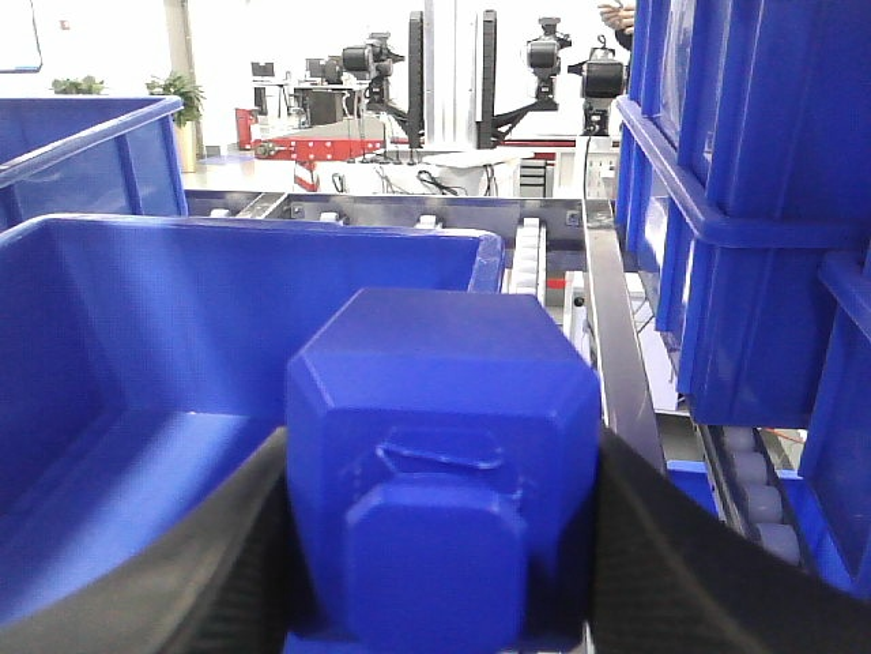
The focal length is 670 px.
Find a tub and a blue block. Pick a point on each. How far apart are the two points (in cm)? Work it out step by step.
Tub: at (138, 342), depth ~ 54.2 cm
Blue block: at (442, 395), depth ~ 8.8 cm
Gap in the image plane ~ 23.9 cm
Depth gap = 54.2 - 8.8 = 45.4 cm
Distance = sqrt(gap in the image plane**2 + depth gap**2) = sqrt(23.9**2 + 45.4**2) = 51.3 cm
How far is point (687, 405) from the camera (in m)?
0.56
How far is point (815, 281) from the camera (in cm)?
46.3
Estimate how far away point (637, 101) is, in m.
0.83
